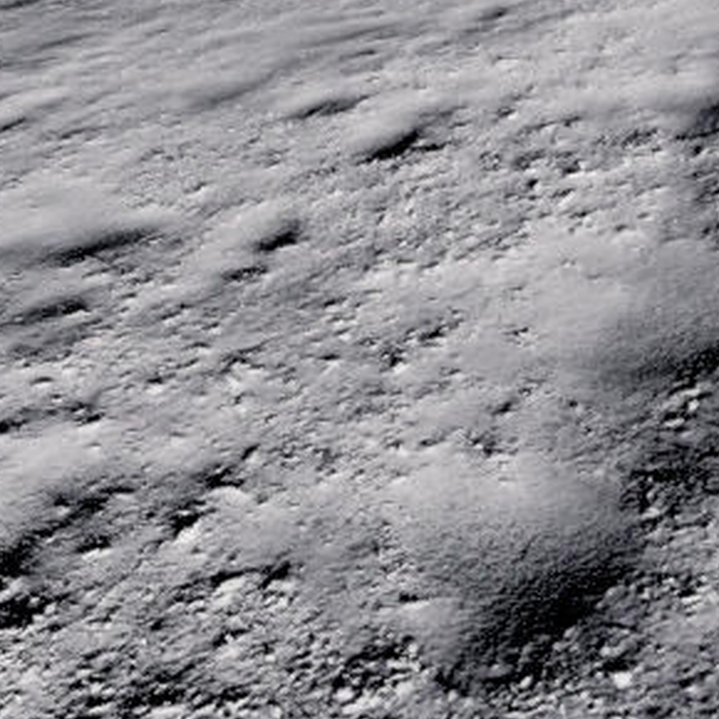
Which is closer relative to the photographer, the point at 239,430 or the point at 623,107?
the point at 239,430

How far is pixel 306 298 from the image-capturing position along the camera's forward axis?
177 inches

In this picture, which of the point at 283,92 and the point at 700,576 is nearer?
the point at 700,576

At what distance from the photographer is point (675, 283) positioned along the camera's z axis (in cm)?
406

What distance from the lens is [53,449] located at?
3.68 metres

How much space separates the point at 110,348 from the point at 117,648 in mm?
1990

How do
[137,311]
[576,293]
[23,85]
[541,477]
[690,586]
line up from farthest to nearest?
[23,85] > [137,311] > [576,293] > [541,477] > [690,586]

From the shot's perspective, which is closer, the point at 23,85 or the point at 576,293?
the point at 576,293

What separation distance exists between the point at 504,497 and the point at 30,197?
184 inches

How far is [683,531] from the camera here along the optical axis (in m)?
2.83

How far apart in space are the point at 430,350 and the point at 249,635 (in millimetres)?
1755

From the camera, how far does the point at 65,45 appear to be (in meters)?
9.70

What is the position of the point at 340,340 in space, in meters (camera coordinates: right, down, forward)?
(-0.10, -0.08, 4.13)

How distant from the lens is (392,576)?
9.40ft

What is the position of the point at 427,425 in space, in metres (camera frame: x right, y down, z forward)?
(0.30, 0.30, 3.51)

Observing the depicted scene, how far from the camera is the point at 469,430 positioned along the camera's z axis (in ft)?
11.3

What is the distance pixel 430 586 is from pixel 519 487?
0.59 m

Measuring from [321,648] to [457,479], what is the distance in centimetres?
92

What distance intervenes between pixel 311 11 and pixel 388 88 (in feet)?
9.99

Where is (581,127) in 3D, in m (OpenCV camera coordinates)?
(1.52, -1.58, 5.62)

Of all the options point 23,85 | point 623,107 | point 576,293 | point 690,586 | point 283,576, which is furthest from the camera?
point 23,85

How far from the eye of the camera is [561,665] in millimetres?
2487

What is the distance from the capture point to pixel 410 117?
6196mm
